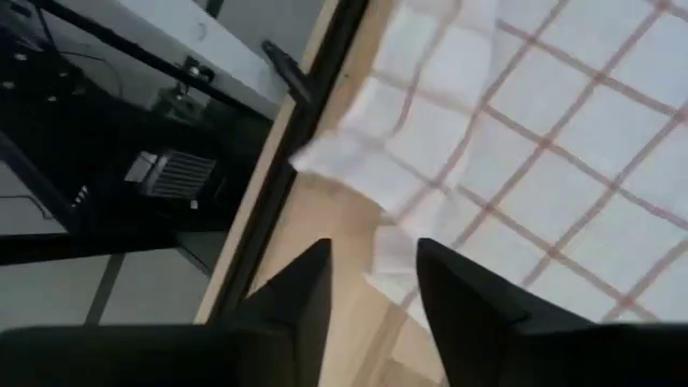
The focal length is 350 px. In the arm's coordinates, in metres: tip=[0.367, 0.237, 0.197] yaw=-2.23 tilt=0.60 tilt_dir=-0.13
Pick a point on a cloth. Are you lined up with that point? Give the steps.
Cloth: pixel (507, 139)
Spot straight below the gripper: (437, 255)
Error right in the image ≈ 0.061 m
Error up in the image ≈ 0.096 m
Image right, in the arm's axes = (cos(yaw), sin(yaw)) = (cos(-2.23), sin(-2.23)) = (-0.612, -0.790)
Image up, in the arm's axes = (-sin(yaw), cos(yaw)) = (0.790, -0.612)
Move = error right · image right + error up · image up = 0.061 · (-0.612, -0.790) + 0.096 · (0.790, -0.612) = (0.039, -0.107) m
Goal = tip + move = (0.367, 0.237) + (0.039, -0.107) = (0.406, 0.130) m
Length of the move = √(0.039² + (-0.107)²) = 0.114 m
Lined up (within 0.02 m)? 0.114 ≥ 0.02, so no
